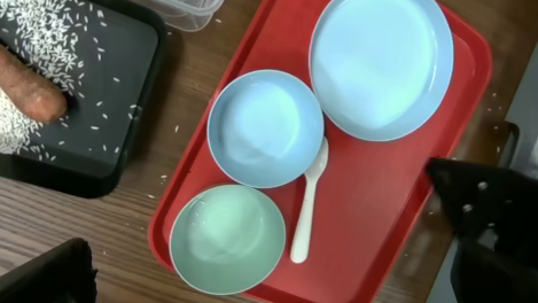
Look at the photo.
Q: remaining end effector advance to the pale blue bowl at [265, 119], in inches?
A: 11.9in
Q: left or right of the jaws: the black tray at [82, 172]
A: left
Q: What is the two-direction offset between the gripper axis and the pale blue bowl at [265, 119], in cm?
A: 1.1cm to the left, 10.2cm down
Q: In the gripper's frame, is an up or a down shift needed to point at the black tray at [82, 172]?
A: down
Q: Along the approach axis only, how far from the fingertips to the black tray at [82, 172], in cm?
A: 24.5cm
